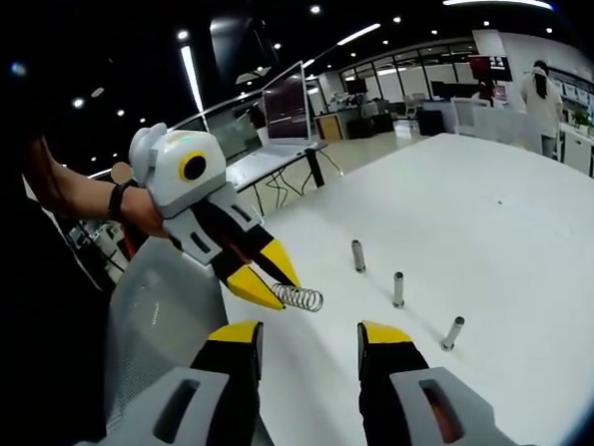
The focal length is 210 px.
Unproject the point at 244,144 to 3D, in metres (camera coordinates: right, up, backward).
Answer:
(-1.488, 2.212, -5.509)

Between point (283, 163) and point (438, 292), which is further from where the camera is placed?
point (283, 163)

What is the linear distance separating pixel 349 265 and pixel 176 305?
0.309 meters

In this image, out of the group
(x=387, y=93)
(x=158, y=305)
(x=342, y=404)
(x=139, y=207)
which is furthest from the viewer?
(x=387, y=93)

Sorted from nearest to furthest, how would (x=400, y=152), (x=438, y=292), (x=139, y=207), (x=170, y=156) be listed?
(x=170, y=156), (x=139, y=207), (x=438, y=292), (x=400, y=152)

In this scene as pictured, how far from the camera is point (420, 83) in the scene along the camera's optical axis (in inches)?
149.35

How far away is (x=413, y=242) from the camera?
0.328m

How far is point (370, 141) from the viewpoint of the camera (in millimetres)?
4125

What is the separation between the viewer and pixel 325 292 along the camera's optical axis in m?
0.310

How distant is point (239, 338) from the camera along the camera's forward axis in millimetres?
85

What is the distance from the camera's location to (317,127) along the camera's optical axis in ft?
16.922

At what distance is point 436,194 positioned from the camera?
0.426 meters

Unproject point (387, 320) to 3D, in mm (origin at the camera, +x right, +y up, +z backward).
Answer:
(115, -124, -231)

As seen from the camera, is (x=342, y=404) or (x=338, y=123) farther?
(x=338, y=123)

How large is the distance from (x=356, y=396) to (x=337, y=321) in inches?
4.31

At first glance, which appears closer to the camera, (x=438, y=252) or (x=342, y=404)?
(x=342, y=404)

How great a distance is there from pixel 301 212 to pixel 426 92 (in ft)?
18.569

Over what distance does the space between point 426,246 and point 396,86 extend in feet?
19.120

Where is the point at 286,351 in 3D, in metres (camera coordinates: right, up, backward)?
(-0.016, -0.169, -0.242)

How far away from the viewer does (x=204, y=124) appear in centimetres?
510.2

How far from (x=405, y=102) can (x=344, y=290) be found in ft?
18.298

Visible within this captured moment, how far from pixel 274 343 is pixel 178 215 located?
20.9cm

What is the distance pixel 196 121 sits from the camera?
5006 millimetres
